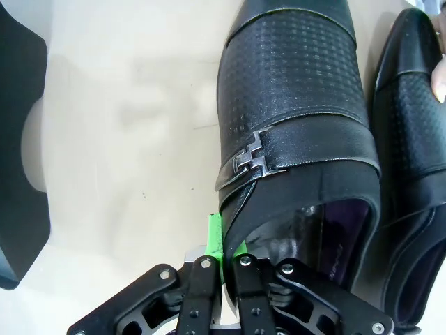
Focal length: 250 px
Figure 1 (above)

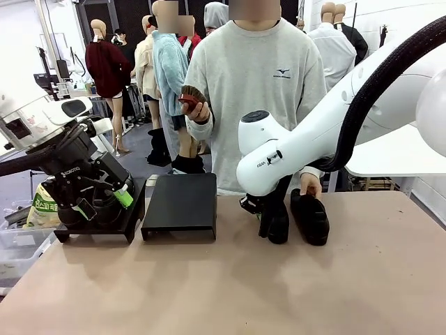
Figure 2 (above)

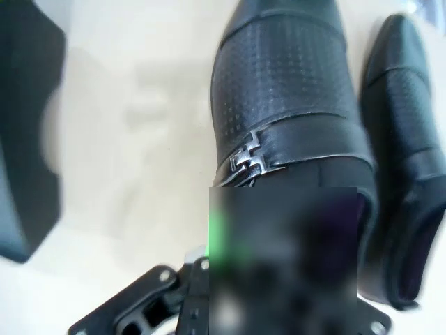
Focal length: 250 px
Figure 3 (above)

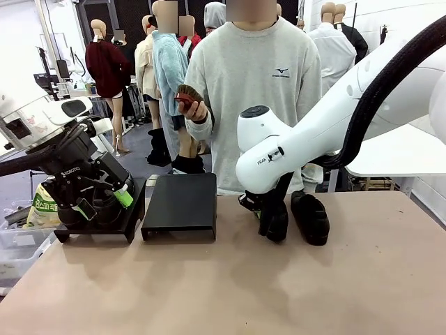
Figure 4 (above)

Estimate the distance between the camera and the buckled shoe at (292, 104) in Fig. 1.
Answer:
The buckled shoe at (292, 104) in Fig. 1 sits about 11.0 centimetres away.
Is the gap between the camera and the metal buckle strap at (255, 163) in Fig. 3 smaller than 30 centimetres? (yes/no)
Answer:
Yes.
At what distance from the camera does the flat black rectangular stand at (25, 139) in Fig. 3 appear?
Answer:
It's roughly 13.3 centimetres from the lens.
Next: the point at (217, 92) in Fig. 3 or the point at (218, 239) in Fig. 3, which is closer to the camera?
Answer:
The point at (218, 239) in Fig. 3 is in front.
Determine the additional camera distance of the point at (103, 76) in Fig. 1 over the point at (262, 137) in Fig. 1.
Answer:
About 4.8 centimetres further away.
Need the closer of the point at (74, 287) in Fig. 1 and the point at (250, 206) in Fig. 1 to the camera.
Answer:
The point at (250, 206) in Fig. 1 is nearer.
